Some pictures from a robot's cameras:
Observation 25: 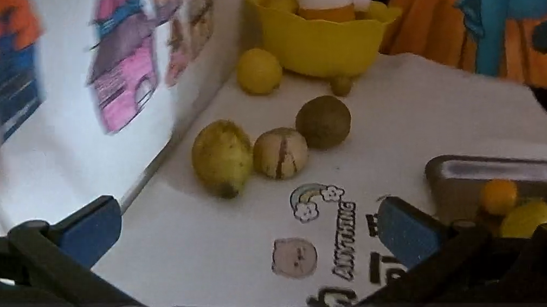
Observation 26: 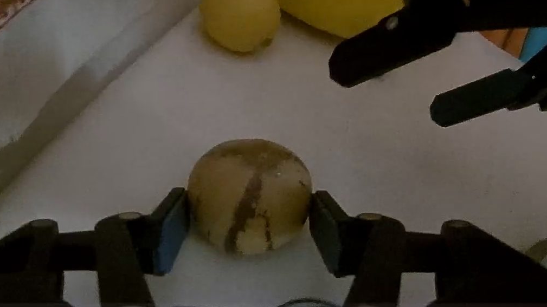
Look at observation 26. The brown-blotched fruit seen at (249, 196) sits 14.0 centimeters from the camera.
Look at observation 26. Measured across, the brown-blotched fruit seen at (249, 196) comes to 4.8 centimeters.
